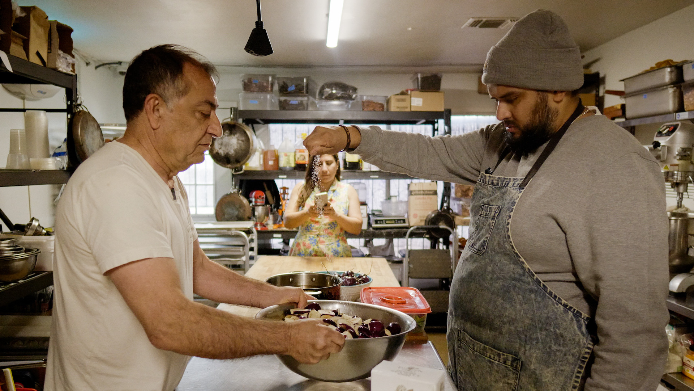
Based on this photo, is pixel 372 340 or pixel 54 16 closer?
pixel 372 340

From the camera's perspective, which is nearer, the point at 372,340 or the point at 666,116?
the point at 372,340

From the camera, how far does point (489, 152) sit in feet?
5.22

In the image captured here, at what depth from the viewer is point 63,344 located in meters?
1.09

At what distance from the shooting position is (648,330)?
106 centimetres

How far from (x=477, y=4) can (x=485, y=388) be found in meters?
3.20

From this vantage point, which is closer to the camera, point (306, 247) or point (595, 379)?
point (595, 379)

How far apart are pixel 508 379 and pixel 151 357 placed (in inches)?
40.5

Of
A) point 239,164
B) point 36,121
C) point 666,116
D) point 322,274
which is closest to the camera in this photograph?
point 322,274

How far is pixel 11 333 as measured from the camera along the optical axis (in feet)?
7.54

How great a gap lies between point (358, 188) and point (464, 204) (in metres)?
1.43

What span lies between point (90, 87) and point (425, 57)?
13.8 feet

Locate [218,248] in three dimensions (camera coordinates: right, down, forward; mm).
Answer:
(-1328, 543, 4305)

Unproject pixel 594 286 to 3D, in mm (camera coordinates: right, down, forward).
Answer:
(675, 249, 1139)

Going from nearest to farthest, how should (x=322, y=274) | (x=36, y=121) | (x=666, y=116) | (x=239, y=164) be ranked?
(x=322, y=274), (x=36, y=121), (x=666, y=116), (x=239, y=164)

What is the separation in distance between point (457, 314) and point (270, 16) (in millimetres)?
3306

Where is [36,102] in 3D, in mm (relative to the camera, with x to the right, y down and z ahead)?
(-3252, -972, 4367)

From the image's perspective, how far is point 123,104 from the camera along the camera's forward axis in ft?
4.03

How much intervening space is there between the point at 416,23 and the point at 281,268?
8.75ft

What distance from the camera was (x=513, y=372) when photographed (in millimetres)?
1267

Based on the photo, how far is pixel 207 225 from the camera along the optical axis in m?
4.52

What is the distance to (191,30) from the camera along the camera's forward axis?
424 centimetres

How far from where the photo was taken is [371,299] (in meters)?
1.71
